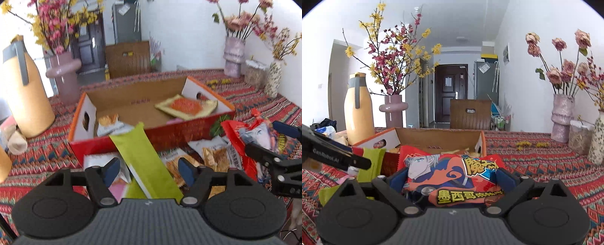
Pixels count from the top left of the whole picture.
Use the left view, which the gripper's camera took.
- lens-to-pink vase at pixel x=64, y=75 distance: 411 mm
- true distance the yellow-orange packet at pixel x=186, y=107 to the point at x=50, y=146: 361 mm
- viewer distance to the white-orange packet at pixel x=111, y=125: 326 mm
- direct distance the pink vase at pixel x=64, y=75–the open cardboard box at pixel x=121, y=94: 234 mm
